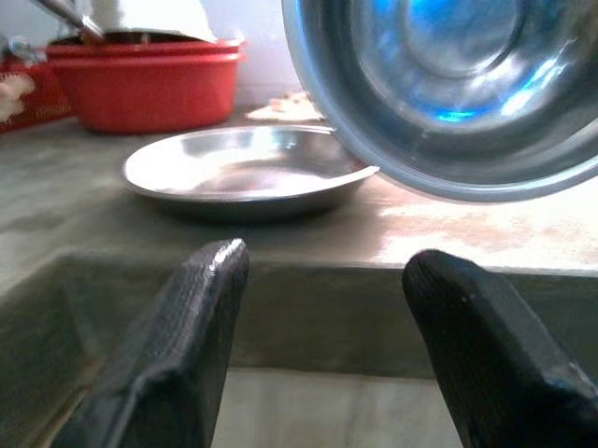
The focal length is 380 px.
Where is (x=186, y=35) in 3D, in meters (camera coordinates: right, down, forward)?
(-0.143, -0.230, 0.462)

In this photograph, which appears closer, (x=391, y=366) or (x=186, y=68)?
(x=391, y=366)

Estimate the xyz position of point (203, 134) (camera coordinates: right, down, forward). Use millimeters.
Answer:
(-85, -75, 320)

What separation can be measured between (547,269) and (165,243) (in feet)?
0.618

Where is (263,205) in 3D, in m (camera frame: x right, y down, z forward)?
(-0.020, -0.010, 0.197)

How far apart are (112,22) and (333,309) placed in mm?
421

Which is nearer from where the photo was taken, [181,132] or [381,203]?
[381,203]

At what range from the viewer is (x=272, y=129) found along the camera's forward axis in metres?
0.331

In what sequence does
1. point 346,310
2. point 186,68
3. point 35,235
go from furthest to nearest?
point 186,68
point 35,235
point 346,310

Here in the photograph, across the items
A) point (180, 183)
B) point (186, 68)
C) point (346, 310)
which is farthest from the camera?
point (186, 68)

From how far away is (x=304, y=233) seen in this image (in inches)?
8.32

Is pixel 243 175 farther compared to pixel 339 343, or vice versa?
pixel 243 175

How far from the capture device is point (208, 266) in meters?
0.078

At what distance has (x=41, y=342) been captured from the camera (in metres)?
0.186

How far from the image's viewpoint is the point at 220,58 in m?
0.473

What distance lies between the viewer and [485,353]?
0.065 meters

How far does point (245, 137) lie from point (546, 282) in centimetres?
24.8

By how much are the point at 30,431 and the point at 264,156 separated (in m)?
0.239

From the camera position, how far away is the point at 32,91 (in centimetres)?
51.9

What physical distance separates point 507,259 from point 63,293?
225 millimetres

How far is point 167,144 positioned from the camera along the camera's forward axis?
298mm

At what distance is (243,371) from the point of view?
0.729 ft

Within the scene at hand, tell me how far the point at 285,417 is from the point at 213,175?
185mm
